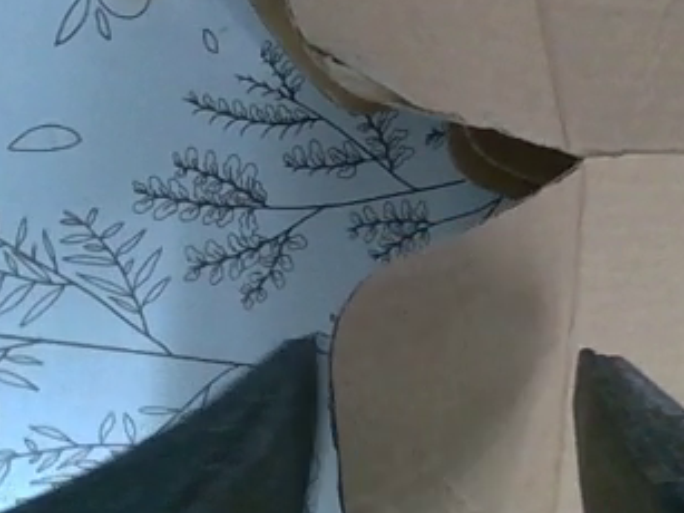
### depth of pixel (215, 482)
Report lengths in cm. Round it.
9 centimeters from the camera.

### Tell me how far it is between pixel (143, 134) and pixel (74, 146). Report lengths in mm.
Just about 12 millimeters.

